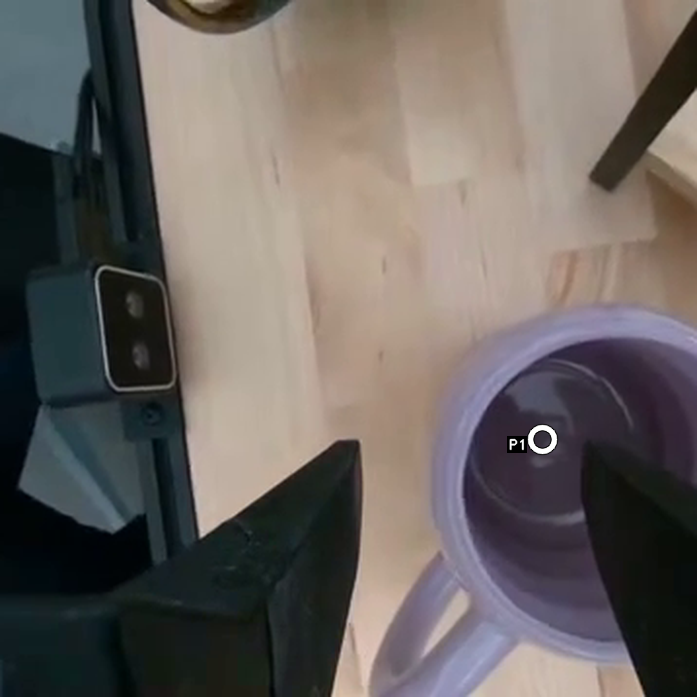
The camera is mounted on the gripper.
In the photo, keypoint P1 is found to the right of the gripper.
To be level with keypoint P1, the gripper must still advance 12 cm.
